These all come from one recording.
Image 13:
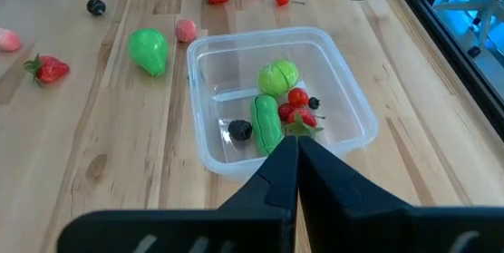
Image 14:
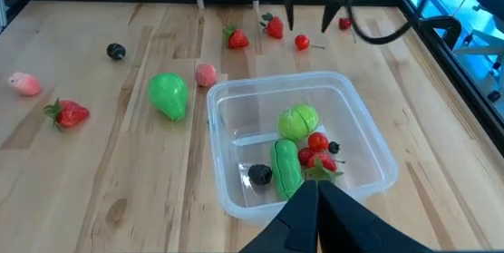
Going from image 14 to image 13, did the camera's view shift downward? Yes
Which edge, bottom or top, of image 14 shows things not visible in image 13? Top
